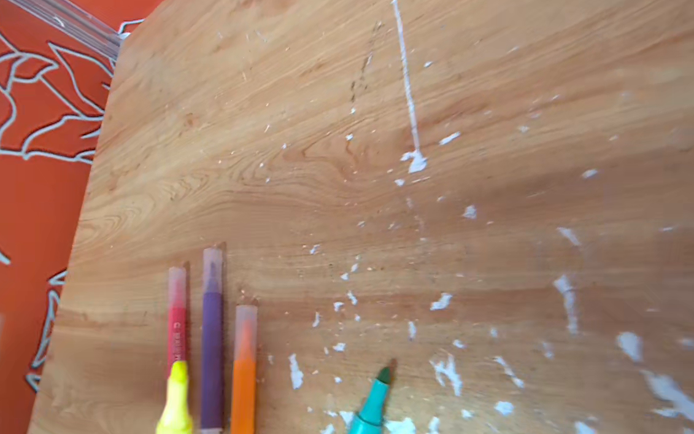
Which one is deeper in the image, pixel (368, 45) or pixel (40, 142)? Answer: pixel (40, 142)
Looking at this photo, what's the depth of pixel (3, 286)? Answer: 523 millimeters
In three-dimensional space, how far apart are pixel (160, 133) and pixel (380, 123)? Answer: 326 millimeters
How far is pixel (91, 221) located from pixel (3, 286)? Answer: 156 millimeters
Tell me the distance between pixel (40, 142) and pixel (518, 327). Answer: 713 millimeters
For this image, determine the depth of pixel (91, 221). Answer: 547 millimeters
